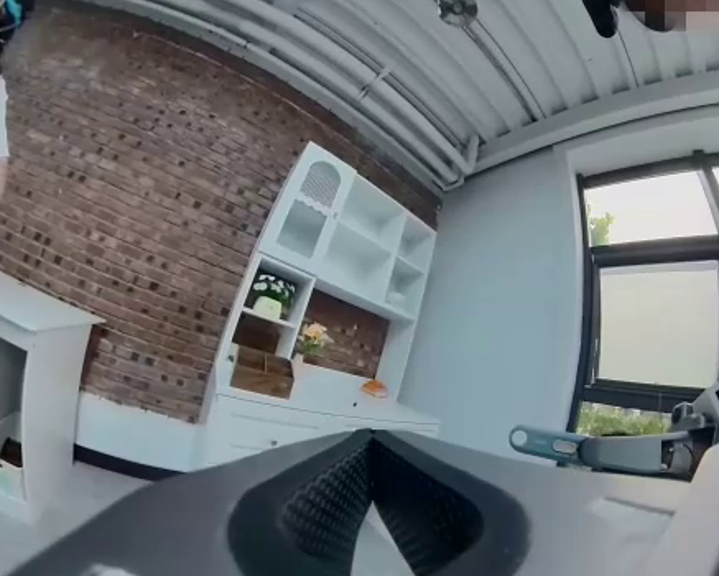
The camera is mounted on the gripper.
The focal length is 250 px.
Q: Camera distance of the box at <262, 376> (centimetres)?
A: 71.3 centimeters.
